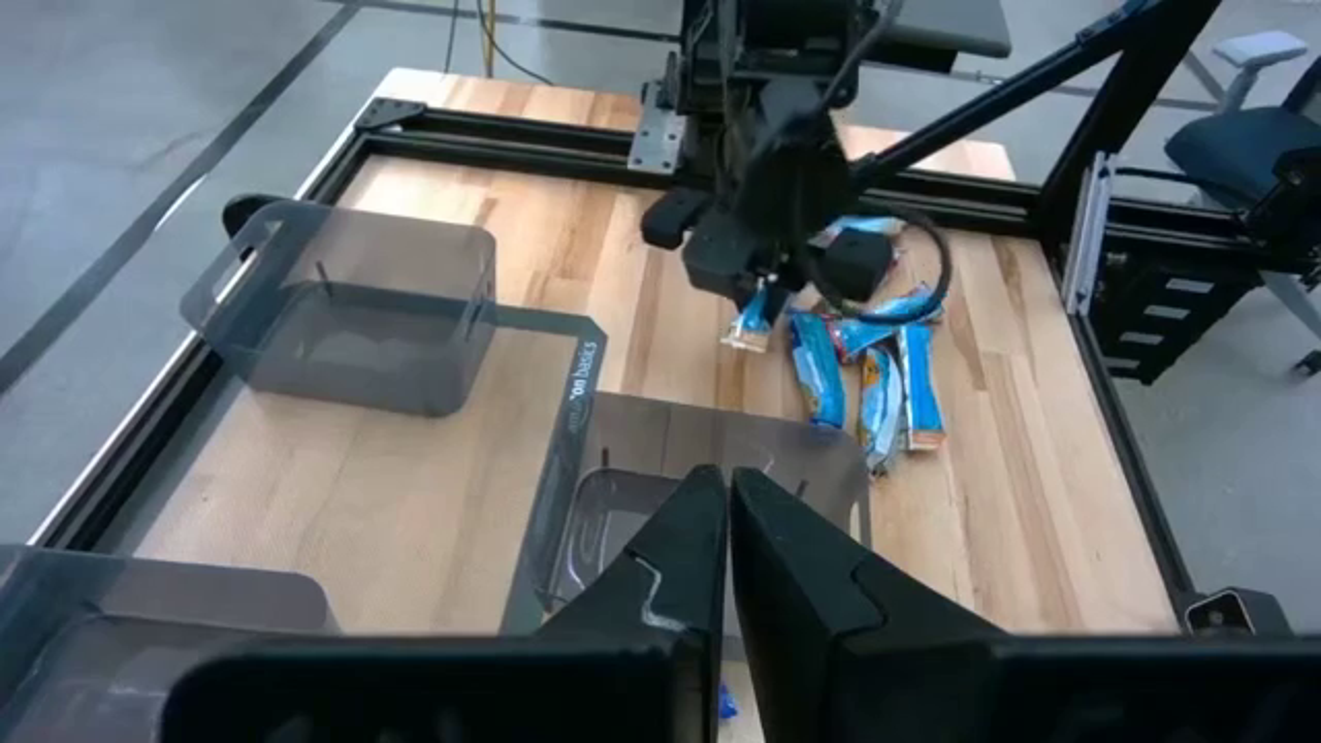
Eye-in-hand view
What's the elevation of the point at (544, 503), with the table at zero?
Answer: Around 0.0 centimetres.
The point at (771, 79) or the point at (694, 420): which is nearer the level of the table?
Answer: The point at (694, 420).
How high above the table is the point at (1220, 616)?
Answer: Around 3.8 centimetres.
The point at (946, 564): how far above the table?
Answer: Around 0.0 centimetres.
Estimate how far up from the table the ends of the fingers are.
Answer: Around 33.5 centimetres.
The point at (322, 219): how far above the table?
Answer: Around 5.8 centimetres.
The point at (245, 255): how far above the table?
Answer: Around 4.6 centimetres.
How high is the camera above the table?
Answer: Around 43.3 centimetres.
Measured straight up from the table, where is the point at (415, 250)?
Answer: Around 4.8 centimetres.
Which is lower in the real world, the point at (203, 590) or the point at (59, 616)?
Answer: The point at (59, 616).
